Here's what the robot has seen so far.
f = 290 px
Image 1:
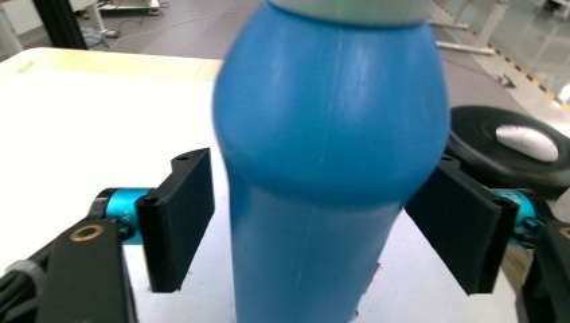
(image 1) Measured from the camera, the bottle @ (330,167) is 0.071m away.
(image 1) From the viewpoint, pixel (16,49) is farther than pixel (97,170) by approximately 1.265m.
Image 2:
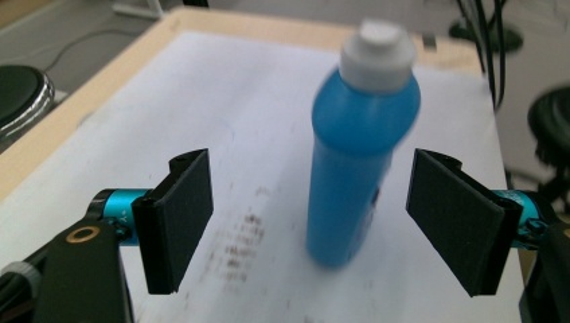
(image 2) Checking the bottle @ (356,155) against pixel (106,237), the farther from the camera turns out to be the bottle @ (356,155).
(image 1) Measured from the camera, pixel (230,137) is 0.064m away.
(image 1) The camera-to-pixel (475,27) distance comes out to 2.026m.
